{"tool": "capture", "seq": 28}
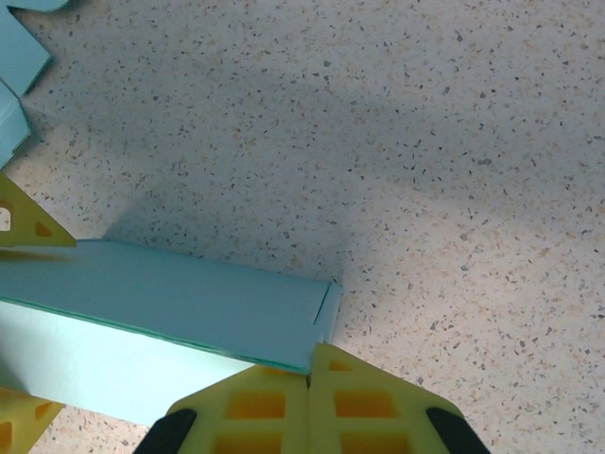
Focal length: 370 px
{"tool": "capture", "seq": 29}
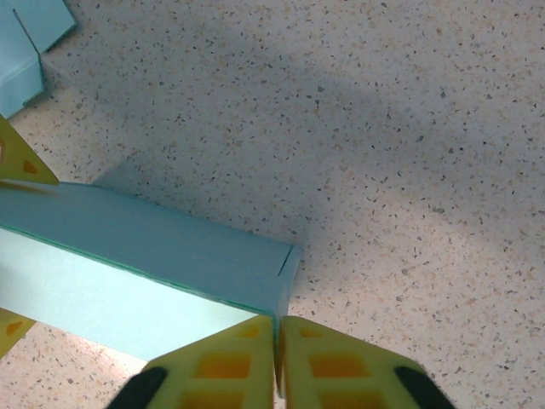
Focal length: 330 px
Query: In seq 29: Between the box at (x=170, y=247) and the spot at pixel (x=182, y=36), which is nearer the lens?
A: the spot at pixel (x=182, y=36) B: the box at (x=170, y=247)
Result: B
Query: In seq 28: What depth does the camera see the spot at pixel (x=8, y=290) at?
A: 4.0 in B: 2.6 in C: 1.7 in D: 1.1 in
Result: A
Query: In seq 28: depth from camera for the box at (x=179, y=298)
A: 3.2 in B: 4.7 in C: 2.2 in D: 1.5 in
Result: B
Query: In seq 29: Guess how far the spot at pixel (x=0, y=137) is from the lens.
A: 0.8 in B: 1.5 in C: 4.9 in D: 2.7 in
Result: C
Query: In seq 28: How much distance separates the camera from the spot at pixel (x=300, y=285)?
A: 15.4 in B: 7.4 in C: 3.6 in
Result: B
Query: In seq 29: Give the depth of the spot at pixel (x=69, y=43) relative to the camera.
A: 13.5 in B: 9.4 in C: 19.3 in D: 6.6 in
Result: B
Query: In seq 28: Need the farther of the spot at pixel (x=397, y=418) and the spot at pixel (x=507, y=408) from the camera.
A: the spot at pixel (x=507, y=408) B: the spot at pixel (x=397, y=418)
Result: A
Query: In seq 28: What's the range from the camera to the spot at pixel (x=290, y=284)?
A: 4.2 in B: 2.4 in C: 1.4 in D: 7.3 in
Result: D
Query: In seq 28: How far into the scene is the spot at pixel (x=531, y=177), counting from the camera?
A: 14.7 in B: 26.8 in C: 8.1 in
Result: C
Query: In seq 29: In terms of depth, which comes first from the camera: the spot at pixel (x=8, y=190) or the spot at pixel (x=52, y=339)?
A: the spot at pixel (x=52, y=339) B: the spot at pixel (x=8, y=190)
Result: B
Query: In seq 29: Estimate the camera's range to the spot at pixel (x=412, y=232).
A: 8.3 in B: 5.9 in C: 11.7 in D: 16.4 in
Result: A
